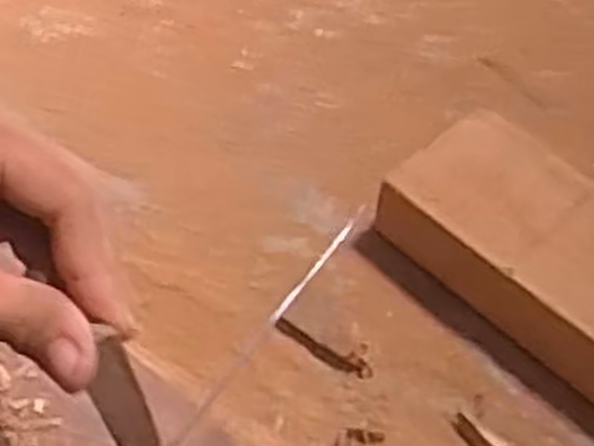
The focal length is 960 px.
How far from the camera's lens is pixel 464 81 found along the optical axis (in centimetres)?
82.9

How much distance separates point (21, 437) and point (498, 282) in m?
0.337

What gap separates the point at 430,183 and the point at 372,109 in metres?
0.146

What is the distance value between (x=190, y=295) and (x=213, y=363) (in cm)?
5.6

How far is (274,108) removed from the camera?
80.9 cm

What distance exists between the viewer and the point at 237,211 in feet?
2.443

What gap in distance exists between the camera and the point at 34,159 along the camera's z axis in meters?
0.281

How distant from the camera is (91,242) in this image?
291 mm

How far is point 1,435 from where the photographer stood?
0.421m

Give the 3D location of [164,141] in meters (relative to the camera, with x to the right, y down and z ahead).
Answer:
(-0.109, -0.067, 0.782)

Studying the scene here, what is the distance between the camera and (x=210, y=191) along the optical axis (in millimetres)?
758

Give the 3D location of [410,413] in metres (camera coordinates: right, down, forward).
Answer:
(0.072, 0.121, 0.647)

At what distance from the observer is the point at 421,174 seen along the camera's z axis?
2.226ft

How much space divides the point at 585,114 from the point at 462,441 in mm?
315

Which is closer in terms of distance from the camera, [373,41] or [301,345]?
[301,345]

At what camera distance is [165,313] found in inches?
26.67

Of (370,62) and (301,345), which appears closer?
(301,345)

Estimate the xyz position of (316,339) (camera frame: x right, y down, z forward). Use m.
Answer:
(0.012, 0.077, 0.661)

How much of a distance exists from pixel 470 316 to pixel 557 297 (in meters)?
0.068

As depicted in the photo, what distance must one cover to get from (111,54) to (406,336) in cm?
36.7
